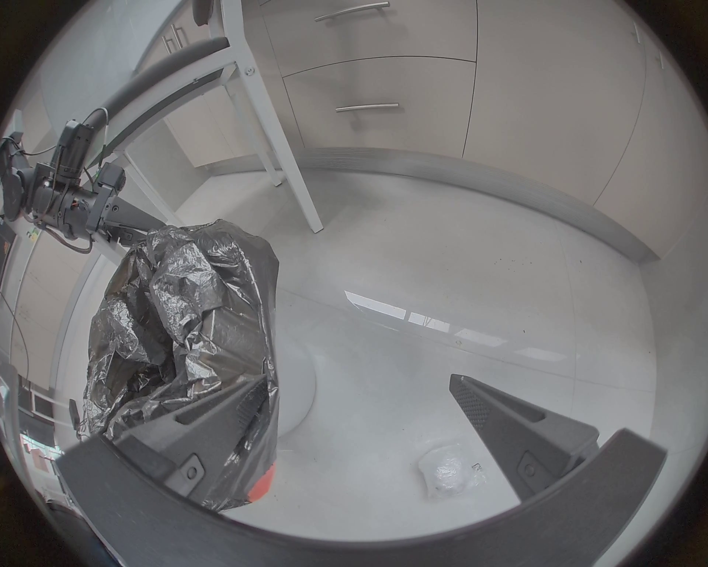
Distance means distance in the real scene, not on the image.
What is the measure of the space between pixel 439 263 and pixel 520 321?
19.6cm

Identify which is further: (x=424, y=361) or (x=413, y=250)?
(x=413, y=250)

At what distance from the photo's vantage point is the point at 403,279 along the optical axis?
1.194 ft

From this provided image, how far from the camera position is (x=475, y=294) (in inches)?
12.80

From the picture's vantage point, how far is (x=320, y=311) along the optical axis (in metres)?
0.357

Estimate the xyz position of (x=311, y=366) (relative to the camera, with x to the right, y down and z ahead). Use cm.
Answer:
(-7.2, 14.2, 30.8)

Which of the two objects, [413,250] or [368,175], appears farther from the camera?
[368,175]

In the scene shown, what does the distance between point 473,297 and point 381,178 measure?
1.459ft

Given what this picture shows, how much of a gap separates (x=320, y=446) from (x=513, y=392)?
32.2cm

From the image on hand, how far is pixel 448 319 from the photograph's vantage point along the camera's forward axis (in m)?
0.312

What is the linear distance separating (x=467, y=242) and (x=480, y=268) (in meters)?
0.071

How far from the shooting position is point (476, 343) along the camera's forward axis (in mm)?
282

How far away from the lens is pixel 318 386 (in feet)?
0.952

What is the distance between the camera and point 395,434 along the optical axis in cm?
23.6

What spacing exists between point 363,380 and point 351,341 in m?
0.069

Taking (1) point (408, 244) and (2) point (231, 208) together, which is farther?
(2) point (231, 208)

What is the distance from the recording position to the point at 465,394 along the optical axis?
0.077 metres

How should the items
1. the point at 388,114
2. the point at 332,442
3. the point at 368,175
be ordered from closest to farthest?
the point at 332,442 < the point at 388,114 < the point at 368,175

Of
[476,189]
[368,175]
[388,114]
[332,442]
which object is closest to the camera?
[332,442]

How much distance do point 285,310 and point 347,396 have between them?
201 millimetres

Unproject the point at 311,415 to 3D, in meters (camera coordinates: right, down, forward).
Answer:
(-0.070, 0.213, 0.268)

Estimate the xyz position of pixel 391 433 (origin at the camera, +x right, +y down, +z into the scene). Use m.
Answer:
(0.055, 0.224, 0.239)

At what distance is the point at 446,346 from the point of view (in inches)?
11.42
